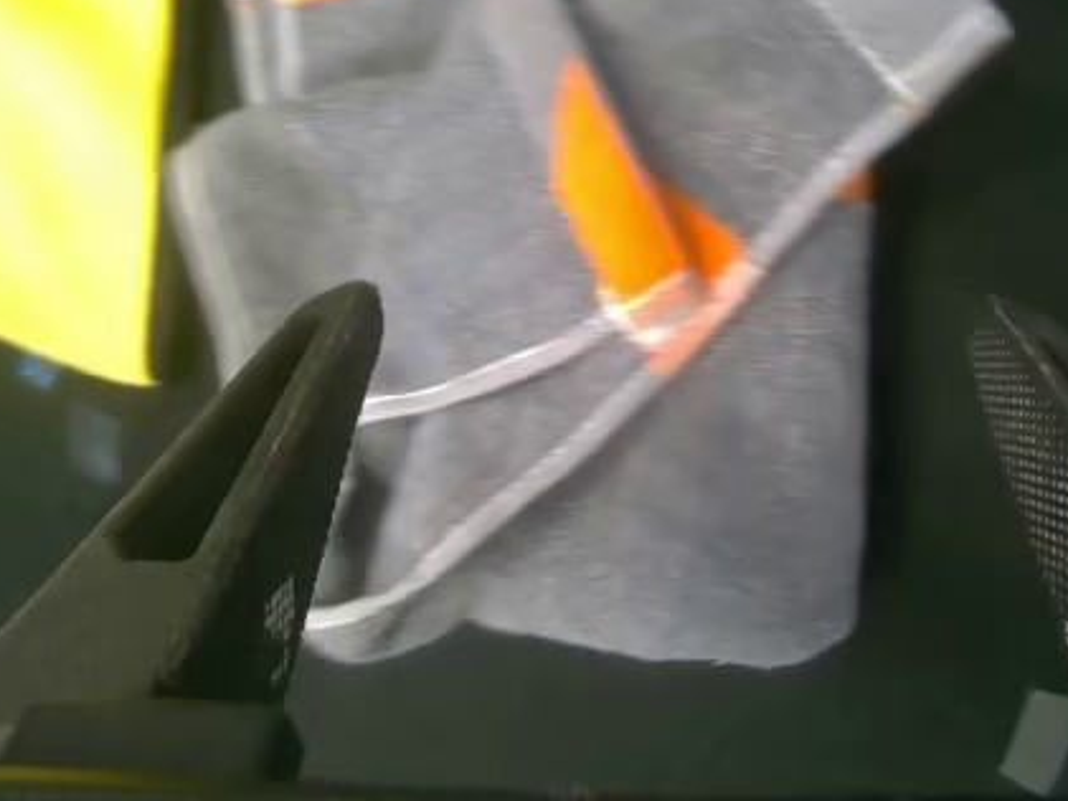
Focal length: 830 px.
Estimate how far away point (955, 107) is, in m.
0.20
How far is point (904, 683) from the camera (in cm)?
23.0
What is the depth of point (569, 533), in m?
0.20
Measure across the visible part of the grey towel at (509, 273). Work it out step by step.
True size ≈ 17.4 cm
Edges: (193, 269), (862, 278)
Size in pixels = √((862 − 193)² + (278 − 269)²) = 669 px
